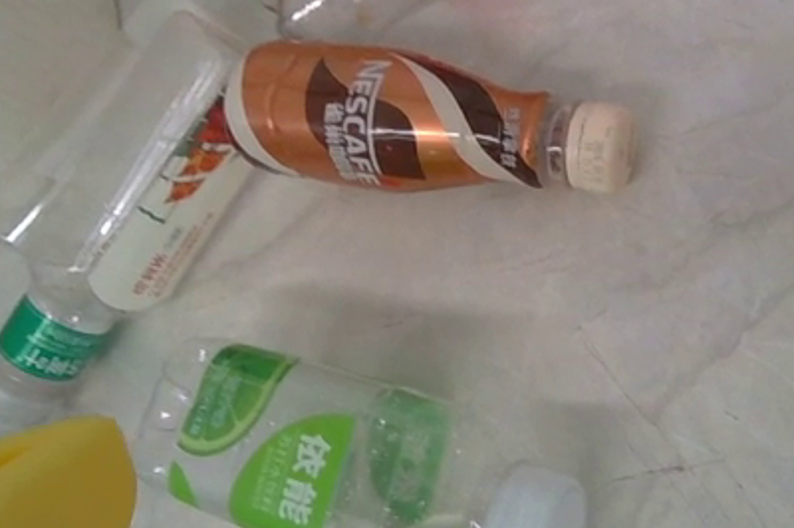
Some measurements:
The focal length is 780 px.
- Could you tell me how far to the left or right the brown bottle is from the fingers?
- Close to 1.6 in to the left.
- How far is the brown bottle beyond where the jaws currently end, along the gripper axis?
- The brown bottle is 7.8 in ahead.
